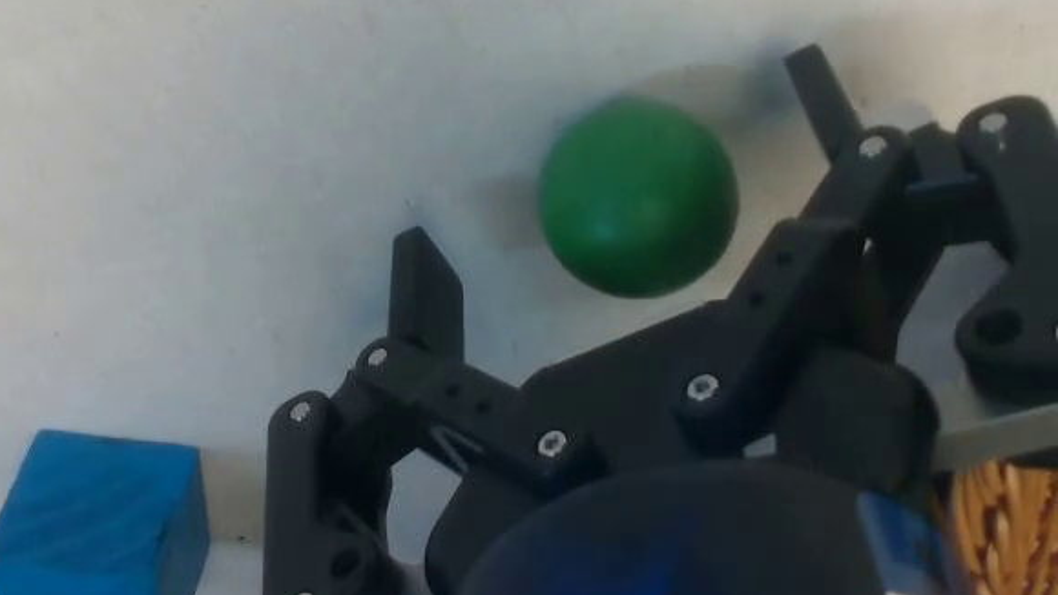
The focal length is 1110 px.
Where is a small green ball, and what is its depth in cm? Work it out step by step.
Location: (637, 196)
Endpoints: (582, 115), (692, 281)
Size in the image = sqrt((692 - 582)^2 + (281 - 115)^2) = 199 px
Real size ≈ 4.2 cm
Depth = focal length * real size / size in the image = 1110 * 4.2 / 199 = 23.4 cm
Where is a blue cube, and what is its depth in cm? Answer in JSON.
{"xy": [90, 572], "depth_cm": 30.9}
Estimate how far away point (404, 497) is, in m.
0.354
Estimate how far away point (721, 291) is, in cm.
28.7
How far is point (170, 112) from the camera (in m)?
0.263
